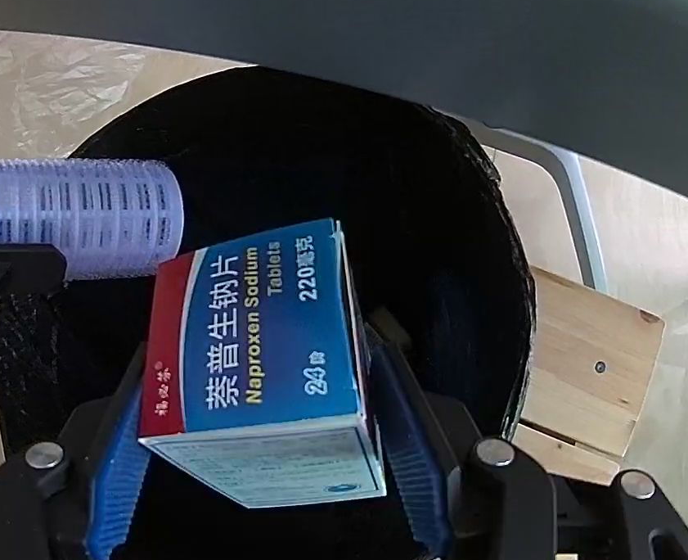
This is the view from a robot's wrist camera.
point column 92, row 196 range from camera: 13.6cm
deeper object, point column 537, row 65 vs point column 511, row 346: point column 511, row 346
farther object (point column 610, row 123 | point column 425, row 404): point column 425, row 404
